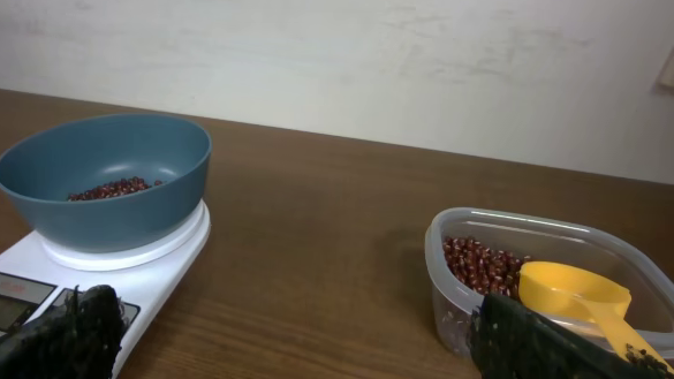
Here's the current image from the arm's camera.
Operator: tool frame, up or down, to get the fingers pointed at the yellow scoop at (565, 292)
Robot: Move the gripper down.
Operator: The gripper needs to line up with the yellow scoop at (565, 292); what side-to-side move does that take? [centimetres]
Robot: Around 18 cm to the right.
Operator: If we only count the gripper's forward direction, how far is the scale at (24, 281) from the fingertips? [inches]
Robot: About 6 in along the axis.
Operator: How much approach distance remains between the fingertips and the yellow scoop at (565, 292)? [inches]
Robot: Something like 5 in.
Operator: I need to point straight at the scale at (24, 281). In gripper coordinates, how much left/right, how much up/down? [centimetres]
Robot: Move 22 cm to the left and 13 cm down.
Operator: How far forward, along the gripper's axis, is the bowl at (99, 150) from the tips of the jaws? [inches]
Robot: Approx. 11 in.
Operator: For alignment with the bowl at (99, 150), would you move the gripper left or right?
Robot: My answer: left.
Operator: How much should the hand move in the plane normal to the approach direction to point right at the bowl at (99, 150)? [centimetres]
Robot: Aligning the claw with the bowl at (99, 150) in the gripper's frame takes 21 cm to the left and 7 cm down.
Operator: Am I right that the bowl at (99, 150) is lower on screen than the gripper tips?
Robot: No.
